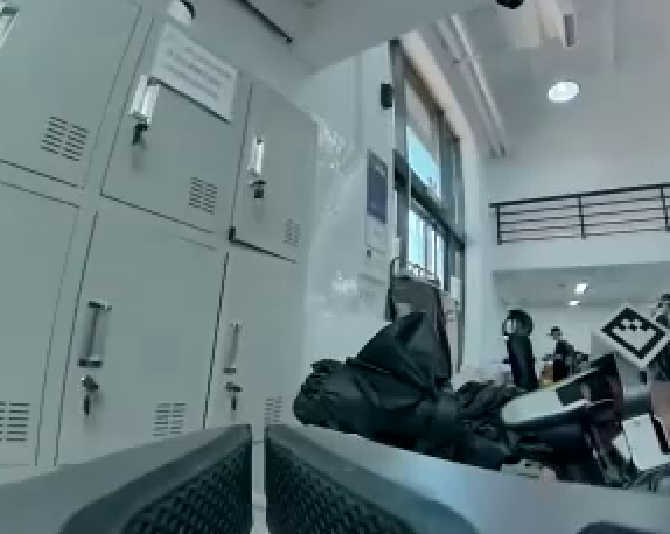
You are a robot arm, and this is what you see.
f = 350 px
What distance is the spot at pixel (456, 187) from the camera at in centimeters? about 579.2cm
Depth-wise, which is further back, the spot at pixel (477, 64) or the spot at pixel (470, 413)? the spot at pixel (477, 64)
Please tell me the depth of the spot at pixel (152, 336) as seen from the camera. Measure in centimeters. about 59.5cm
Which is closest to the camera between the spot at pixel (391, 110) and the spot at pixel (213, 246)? the spot at pixel (213, 246)
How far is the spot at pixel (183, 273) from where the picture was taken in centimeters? about 66.0cm
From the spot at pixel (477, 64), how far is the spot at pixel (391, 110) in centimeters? about 316.2cm
